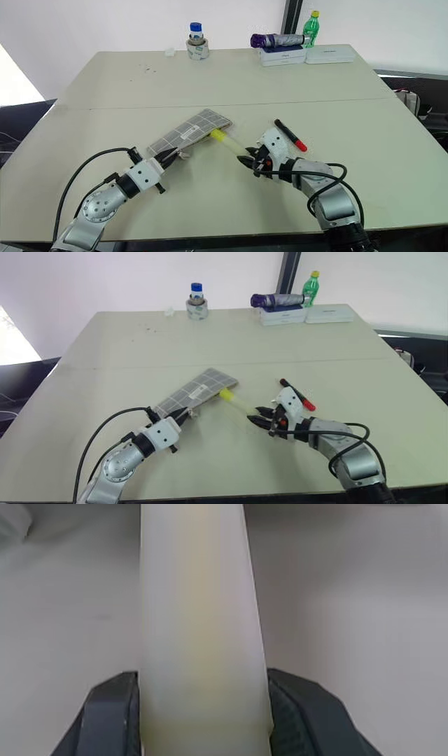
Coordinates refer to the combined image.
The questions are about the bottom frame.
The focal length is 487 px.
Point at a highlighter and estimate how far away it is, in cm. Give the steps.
Location: (200, 628)
Endpoints: (141, 588), (253, 585)
Apparent span = sqrt((253 - 141)**2 + (588 - 585)**2) = 112 px
Real span ~ 2.2 cm
Distance = focal length * real span / apparent span = 487 * 2.2 / 112 = 9.6 cm
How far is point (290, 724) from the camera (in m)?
0.074
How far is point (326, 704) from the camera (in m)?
0.074
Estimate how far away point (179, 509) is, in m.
0.105
